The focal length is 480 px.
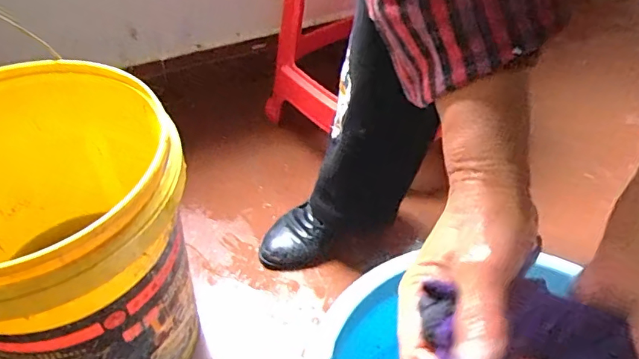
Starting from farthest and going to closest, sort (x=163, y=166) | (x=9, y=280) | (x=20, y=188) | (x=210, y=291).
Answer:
1. (x=210, y=291)
2. (x=20, y=188)
3. (x=163, y=166)
4. (x=9, y=280)

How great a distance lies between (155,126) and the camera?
0.662m

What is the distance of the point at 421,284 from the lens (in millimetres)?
297

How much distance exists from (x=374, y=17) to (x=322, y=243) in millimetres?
492

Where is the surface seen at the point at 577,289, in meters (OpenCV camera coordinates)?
(0.157, 0.070, 0.318)

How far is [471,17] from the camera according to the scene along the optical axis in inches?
12.07

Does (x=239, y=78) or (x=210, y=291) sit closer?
(x=210, y=291)

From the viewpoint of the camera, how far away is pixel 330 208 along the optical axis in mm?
708

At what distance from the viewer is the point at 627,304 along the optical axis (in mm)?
295

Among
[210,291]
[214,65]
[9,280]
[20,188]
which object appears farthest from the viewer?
[214,65]

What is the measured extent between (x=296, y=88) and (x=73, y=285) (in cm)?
75.4

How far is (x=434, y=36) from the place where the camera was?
315 mm

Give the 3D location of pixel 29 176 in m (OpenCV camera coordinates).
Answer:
(-0.395, -0.006, 0.600)

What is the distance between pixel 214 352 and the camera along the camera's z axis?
668 mm

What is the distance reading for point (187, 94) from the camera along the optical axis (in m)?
1.038

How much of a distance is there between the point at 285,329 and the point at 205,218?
0.838ft

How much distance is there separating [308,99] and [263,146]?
14.4cm

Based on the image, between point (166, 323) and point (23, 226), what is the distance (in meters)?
0.260

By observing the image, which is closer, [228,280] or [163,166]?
[163,166]

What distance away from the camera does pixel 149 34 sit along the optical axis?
0.965 metres

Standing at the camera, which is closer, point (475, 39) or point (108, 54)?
point (475, 39)

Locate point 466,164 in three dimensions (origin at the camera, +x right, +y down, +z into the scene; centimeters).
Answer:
(8.9, -0.8, 31.5)
